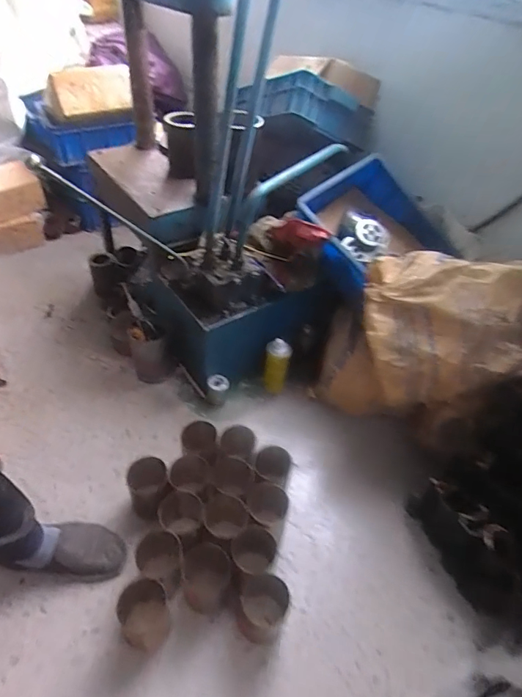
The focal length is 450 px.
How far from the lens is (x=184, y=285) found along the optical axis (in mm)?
1192

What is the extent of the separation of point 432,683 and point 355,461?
0.473m

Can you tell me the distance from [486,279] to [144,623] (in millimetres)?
972

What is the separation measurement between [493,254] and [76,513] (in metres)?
1.255

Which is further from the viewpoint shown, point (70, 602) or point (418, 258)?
point (418, 258)

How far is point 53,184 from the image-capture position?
179.9 centimetres

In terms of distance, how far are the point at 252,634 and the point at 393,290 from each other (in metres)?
0.776

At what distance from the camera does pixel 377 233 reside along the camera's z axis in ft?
4.026

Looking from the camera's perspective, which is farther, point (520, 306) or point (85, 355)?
point (85, 355)

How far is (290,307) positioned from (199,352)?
1.025 ft

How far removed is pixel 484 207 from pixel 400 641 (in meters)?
1.117

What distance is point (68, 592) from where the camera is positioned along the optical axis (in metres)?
0.941

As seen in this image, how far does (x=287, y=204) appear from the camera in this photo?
1304mm

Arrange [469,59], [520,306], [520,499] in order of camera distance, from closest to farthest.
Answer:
[520,499] < [520,306] < [469,59]

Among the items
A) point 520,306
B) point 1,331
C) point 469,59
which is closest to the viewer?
point 520,306

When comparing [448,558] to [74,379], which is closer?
[448,558]

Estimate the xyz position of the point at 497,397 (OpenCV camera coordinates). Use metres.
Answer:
(0.575, 0.119, 1.102)

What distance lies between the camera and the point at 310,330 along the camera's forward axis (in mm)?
1313

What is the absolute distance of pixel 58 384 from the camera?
51.65 inches

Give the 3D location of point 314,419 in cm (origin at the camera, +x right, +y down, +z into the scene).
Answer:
(15.1, 20.1, 128.5)

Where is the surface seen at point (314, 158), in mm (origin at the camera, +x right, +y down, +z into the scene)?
(139, -499, 1187)

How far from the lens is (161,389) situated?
133.2 centimetres

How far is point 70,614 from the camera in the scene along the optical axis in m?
0.916
